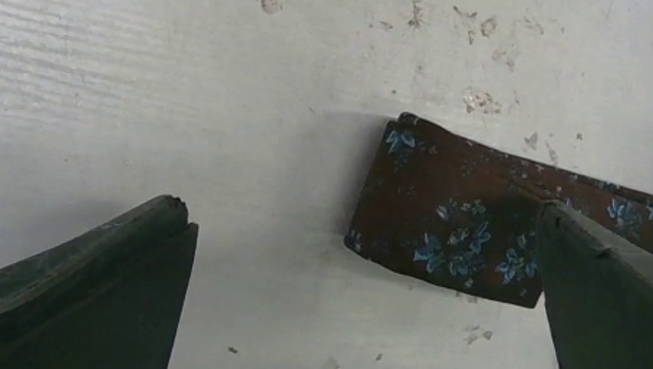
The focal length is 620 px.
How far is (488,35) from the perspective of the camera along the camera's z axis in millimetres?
257

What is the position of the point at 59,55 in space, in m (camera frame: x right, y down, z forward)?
(-0.076, -0.037, 0.182)

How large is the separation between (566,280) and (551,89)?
0.179 metres

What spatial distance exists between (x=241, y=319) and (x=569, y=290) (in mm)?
125

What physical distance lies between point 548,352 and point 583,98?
123 mm

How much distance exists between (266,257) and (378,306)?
0.170ft

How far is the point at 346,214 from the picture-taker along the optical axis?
0.232 m

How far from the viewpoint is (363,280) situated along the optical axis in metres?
0.239

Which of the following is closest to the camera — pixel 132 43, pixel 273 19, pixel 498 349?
pixel 132 43

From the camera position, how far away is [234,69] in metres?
0.206

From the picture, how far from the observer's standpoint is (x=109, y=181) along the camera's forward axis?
192 mm

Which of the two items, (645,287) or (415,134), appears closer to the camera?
(645,287)

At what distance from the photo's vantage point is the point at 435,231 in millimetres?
215

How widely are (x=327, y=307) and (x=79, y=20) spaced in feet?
0.416

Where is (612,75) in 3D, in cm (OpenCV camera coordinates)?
(14.4, -5.5, 29.8)

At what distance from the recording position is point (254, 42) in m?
0.209

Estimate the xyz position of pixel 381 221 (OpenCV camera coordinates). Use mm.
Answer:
(19, 13, 216)

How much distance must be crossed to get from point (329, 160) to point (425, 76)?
0.177ft

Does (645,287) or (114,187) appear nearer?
(645,287)

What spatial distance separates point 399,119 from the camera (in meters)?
0.223

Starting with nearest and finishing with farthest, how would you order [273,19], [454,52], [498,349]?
1. [273,19]
2. [454,52]
3. [498,349]

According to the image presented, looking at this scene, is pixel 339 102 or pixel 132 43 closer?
pixel 132 43

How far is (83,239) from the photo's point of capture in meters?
0.117
